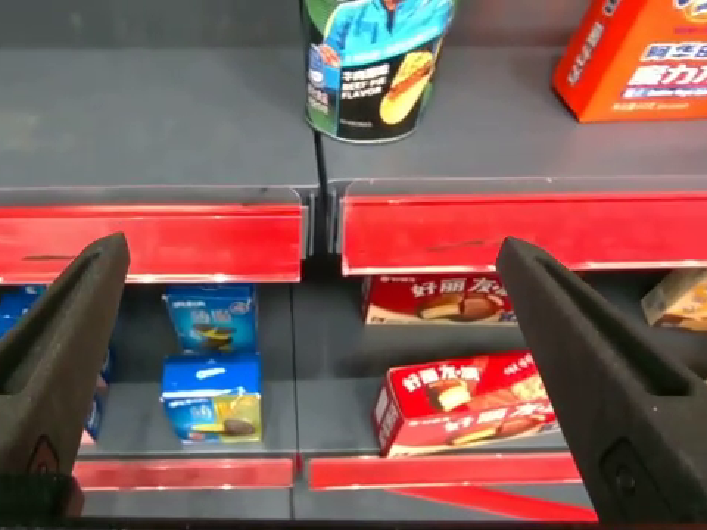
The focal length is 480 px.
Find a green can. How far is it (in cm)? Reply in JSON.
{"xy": [382, 66], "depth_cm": 22.3}
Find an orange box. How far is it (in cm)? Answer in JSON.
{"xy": [667, 61], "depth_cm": 24.0}
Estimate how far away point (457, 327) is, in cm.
66.4
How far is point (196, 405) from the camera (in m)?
0.49
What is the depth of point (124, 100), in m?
0.28
